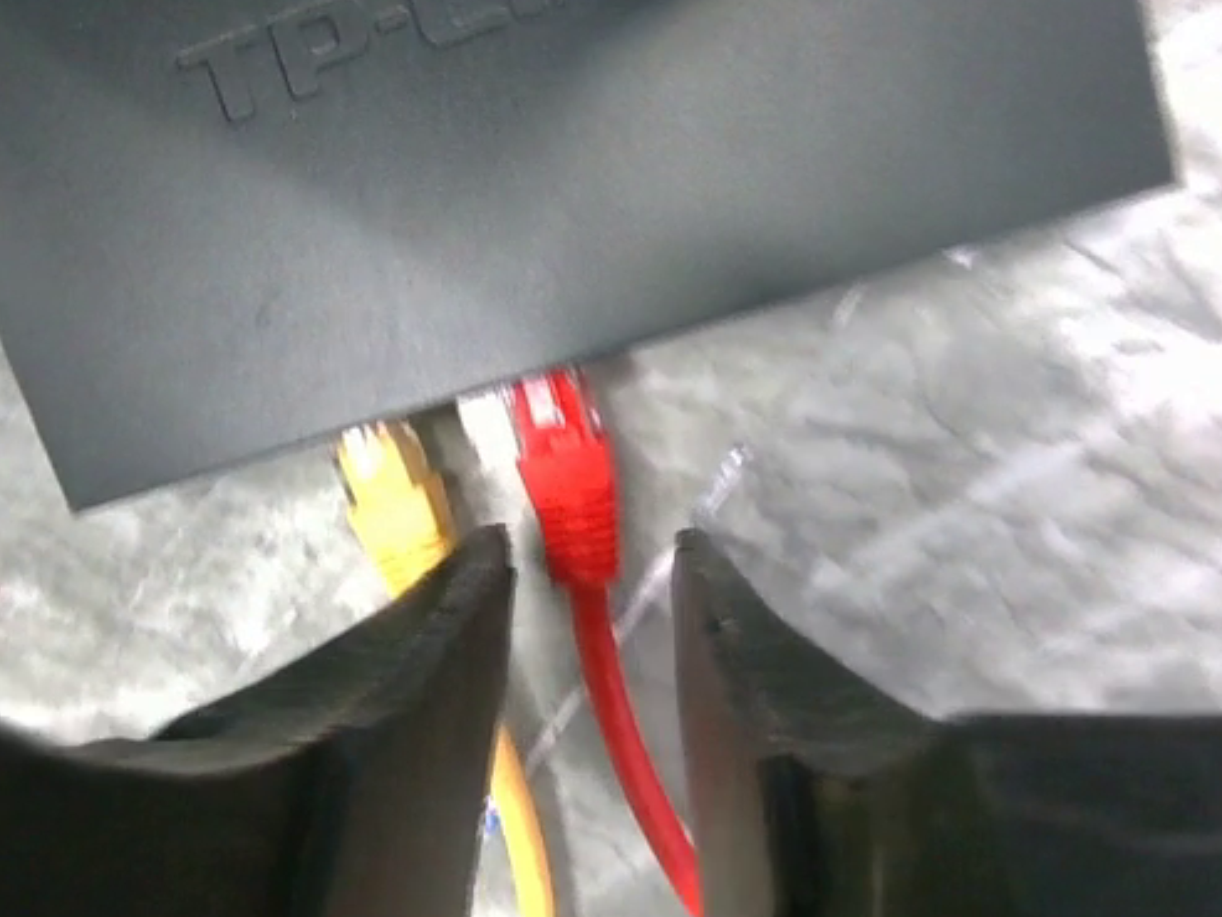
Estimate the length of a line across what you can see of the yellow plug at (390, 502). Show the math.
Physical size ≈ 1.5 cm
Edges: (350, 525), (436, 476)
Size in pixels = √((436 − 350)² + (525 − 476)²) = 99 px
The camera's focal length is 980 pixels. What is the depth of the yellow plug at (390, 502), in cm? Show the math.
Depth = focal length × physical size / size in pixels = 980 × 1.5 / 99 = 14.8 cm
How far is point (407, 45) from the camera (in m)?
0.125
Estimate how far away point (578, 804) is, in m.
0.172
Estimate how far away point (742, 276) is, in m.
0.126
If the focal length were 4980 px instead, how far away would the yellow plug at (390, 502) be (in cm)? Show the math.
Depth = focal length × physical size / size in pixels = 4980 × 1.5 / 99 = 75.5 cm
